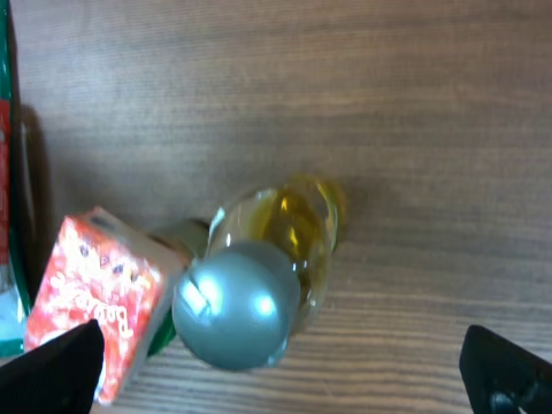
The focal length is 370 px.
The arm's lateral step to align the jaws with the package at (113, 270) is 70 mm left.
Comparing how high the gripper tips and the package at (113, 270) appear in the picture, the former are lower.
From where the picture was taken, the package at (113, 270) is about 154 mm away.
